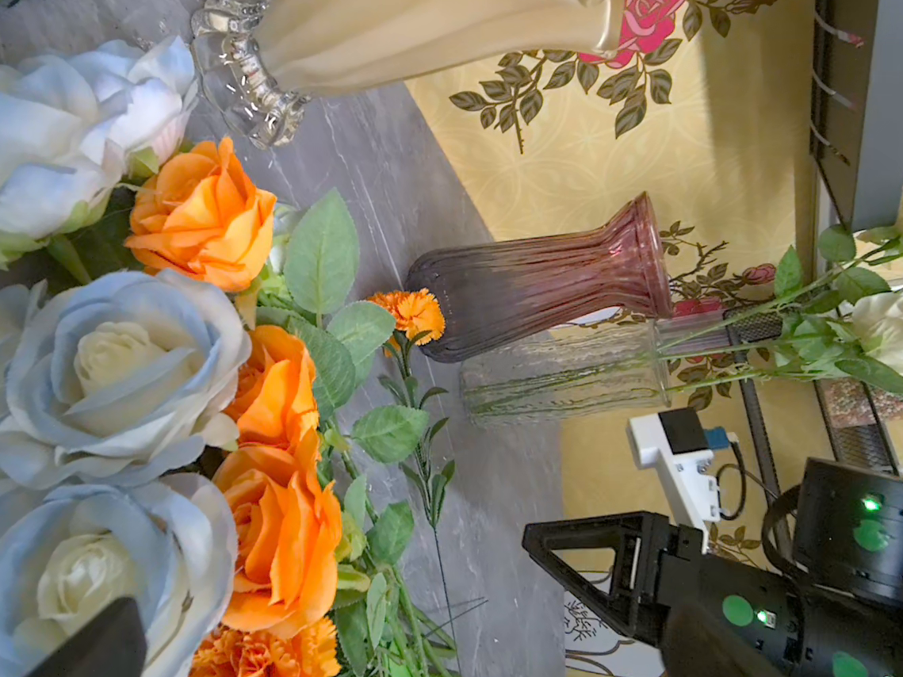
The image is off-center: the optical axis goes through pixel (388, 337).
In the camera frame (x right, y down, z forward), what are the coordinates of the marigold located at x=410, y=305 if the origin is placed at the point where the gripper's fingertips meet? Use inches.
(0.5, -2.7, 12.9)
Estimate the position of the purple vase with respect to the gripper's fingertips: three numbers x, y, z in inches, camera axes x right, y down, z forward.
(3.9, -3.3, 14.3)
